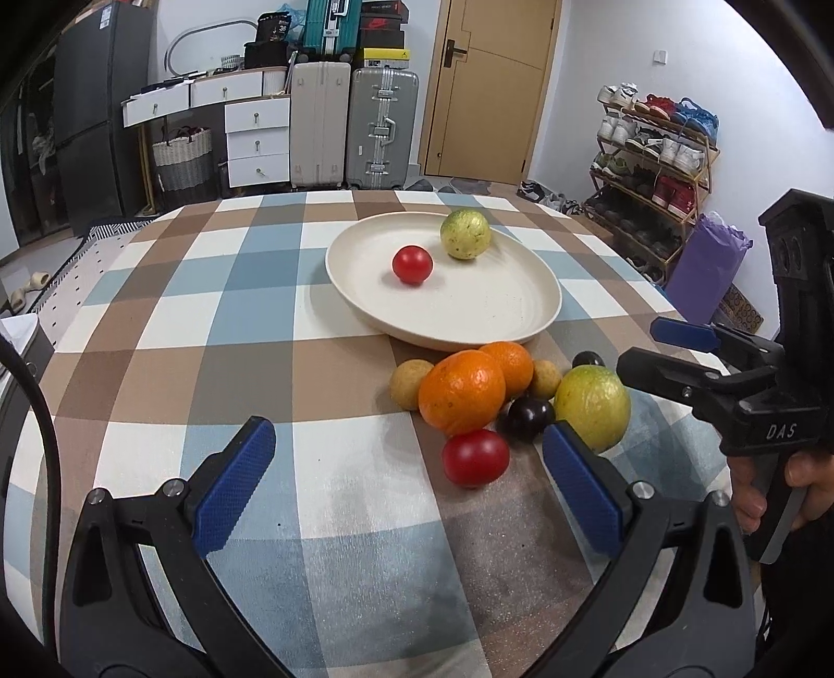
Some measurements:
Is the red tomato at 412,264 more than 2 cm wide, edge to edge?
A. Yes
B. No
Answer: A. Yes
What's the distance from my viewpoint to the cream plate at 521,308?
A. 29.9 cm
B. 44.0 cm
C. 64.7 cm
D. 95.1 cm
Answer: A. 29.9 cm
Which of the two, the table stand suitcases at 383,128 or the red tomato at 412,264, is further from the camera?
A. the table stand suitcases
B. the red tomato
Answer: A. the table stand suitcases
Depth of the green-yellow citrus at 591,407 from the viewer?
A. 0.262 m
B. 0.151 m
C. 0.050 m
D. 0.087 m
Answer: B. 0.151 m
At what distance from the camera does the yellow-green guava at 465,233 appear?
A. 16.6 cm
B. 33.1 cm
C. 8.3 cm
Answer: B. 33.1 cm
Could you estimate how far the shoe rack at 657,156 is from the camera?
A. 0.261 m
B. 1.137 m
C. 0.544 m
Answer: B. 1.137 m
